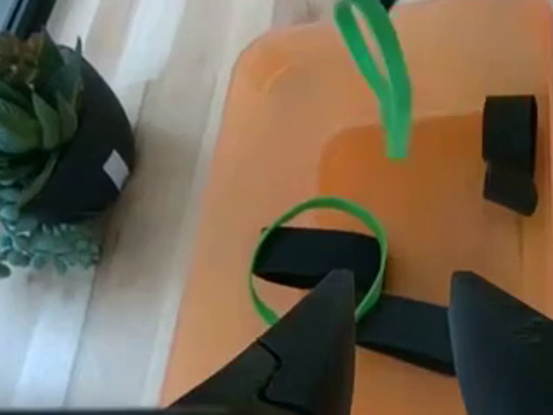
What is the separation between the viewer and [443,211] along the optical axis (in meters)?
0.234

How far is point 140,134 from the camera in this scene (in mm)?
355

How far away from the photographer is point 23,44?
28.3 centimetres

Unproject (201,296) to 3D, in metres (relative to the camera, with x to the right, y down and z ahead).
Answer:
(-0.026, 0.032, 0.209)

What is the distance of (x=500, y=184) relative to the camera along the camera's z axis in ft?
0.667

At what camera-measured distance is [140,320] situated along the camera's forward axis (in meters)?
0.299

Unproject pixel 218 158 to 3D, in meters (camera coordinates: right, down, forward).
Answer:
(-0.022, -0.019, 0.222)

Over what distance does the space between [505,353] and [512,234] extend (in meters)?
0.157

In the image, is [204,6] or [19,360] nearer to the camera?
[19,360]

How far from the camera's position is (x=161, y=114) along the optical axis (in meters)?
0.353

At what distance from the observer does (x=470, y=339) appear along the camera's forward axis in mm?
87

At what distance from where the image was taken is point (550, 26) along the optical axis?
0.178 meters

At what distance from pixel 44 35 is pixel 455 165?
0.203 m

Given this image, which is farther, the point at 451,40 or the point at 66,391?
the point at 66,391

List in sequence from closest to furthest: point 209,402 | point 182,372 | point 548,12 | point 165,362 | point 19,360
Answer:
point 209,402, point 548,12, point 182,372, point 165,362, point 19,360

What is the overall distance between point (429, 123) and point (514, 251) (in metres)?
0.073

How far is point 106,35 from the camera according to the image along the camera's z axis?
415mm

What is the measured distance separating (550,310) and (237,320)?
0.119 metres

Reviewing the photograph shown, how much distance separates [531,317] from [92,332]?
27.2cm

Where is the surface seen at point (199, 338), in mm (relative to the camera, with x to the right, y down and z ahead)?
(-27, 47, 207)

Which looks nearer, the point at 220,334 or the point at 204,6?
the point at 220,334

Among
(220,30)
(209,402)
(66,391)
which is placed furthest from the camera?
(220,30)

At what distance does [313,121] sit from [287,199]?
1.69 inches
